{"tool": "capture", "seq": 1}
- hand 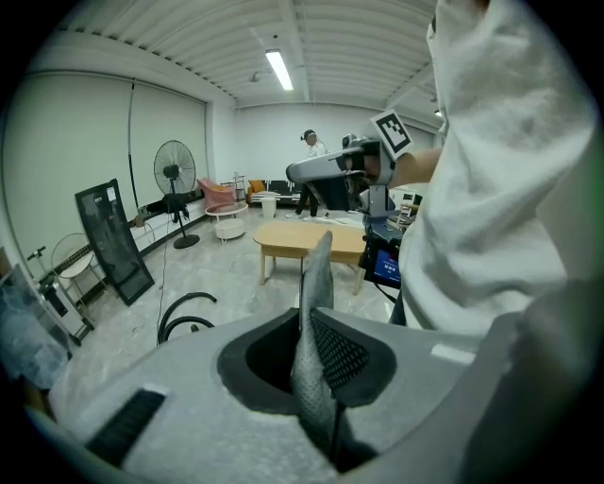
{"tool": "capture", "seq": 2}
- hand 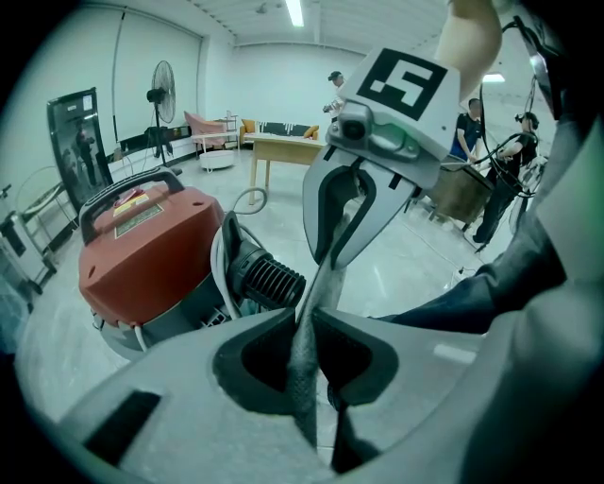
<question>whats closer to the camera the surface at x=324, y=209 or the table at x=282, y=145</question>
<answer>the surface at x=324, y=209</answer>
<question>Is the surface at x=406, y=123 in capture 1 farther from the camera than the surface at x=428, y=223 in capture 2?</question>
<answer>yep</answer>
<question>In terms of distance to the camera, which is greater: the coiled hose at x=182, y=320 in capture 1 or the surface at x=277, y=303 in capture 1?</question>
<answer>the surface at x=277, y=303 in capture 1</answer>
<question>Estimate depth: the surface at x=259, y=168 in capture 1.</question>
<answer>361 centimetres</answer>
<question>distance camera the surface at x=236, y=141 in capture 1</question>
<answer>330 centimetres</answer>
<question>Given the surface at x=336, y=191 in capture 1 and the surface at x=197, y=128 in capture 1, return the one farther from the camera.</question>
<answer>the surface at x=197, y=128 in capture 1</answer>
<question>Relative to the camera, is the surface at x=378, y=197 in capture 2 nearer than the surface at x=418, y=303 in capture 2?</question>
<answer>yep</answer>
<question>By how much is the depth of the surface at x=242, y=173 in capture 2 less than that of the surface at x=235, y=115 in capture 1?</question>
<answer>140 centimetres</answer>
